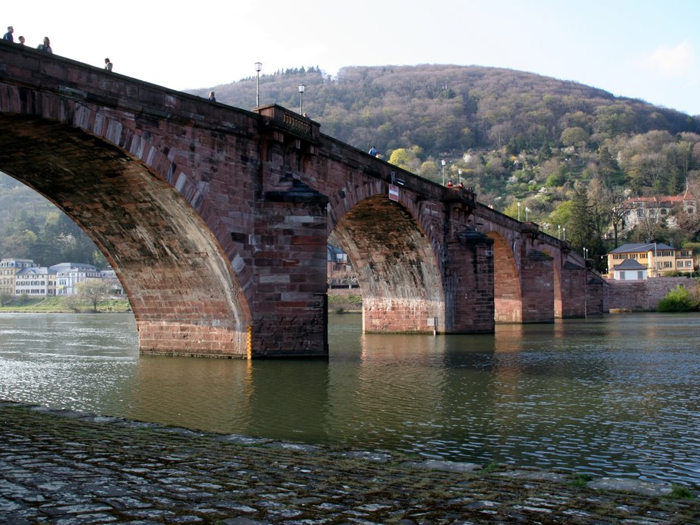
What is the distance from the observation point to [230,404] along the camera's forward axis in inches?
492

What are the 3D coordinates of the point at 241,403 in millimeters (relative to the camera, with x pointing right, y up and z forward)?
(-1820, -2375, 12569)

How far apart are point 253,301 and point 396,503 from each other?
14.9m

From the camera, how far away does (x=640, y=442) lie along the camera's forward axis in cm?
907

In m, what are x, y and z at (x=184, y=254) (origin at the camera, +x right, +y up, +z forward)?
(-4.47, 0.21, 20.16)

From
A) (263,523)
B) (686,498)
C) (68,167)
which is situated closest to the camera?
(263,523)

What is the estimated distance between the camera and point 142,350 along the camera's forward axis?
23.0m

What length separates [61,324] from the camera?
54.8 m

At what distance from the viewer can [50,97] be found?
14.6m

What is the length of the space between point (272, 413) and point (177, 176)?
8.30 metres

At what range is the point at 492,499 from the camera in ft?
17.4

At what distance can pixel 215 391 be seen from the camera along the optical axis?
14.2 metres

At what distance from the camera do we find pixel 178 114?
17.9 metres

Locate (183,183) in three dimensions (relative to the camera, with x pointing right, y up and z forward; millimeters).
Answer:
(-4027, 1912, 18077)

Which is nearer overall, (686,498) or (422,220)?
(686,498)

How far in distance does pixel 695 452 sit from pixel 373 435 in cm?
377

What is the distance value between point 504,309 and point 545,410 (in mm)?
38421

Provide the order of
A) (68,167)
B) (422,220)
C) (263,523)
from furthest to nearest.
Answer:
(422,220), (68,167), (263,523)

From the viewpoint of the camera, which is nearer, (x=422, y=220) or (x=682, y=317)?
(x=422, y=220)

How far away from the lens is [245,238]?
1982cm

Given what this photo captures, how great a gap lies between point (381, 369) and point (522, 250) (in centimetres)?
3304

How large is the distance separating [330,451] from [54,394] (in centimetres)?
827

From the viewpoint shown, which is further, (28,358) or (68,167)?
(28,358)
